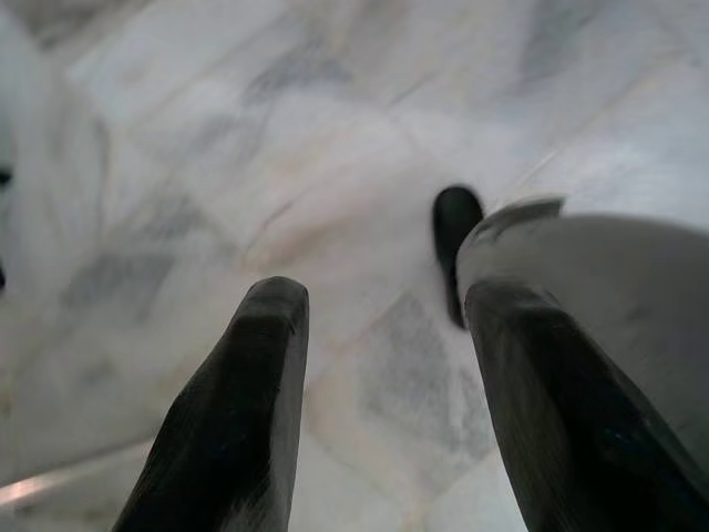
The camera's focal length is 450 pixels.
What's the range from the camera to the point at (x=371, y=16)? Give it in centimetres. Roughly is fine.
roughly 59 centimetres

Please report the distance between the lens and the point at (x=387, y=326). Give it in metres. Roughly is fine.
roughly 0.63 metres

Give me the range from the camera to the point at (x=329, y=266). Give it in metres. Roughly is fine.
roughly 0.63 metres

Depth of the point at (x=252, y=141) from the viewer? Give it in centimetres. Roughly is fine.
roughly 62 centimetres

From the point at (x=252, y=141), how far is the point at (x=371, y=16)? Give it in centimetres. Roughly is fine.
roughly 23 centimetres

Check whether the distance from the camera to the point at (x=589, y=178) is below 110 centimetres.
yes

